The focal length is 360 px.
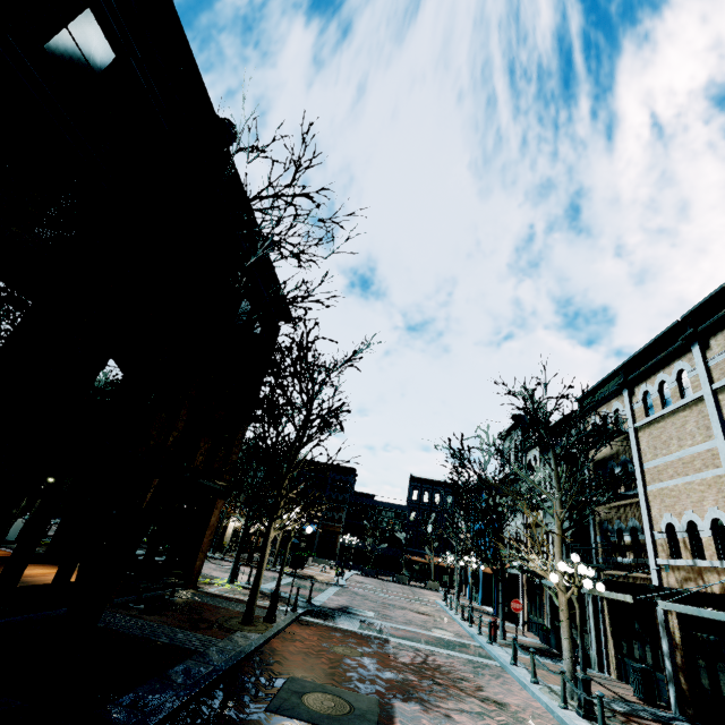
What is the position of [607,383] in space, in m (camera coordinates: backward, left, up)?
(-17.53, -11.86, -1.01)

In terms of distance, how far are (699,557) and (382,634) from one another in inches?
441

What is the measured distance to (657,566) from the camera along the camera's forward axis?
1272cm

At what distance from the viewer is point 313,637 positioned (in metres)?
12.0

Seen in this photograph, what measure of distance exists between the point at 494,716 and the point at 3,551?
18596 mm

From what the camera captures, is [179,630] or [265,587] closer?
[179,630]

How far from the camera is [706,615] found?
7406mm

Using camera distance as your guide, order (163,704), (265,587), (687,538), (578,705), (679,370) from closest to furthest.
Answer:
(163,704) → (578,705) → (687,538) → (679,370) → (265,587)

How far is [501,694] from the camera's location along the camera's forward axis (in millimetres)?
10016

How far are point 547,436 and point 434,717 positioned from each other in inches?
351

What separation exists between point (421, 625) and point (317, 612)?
564 centimetres

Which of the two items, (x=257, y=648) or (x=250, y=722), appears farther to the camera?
(x=257, y=648)

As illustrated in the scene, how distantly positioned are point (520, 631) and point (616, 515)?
461 inches

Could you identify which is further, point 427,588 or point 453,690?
point 427,588

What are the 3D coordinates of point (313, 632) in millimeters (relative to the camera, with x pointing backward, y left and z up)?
(-12539, 1705, -9346)

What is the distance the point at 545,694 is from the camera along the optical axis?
10242mm

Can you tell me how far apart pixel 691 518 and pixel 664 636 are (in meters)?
4.05

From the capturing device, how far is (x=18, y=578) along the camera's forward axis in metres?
7.83

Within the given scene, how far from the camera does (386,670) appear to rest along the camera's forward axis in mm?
10156

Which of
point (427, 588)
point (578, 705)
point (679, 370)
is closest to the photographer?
point (578, 705)

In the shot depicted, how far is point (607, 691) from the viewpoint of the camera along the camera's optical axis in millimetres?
12172

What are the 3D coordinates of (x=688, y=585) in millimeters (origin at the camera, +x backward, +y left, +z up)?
(-11461, -10297, -7038)

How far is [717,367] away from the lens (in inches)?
452
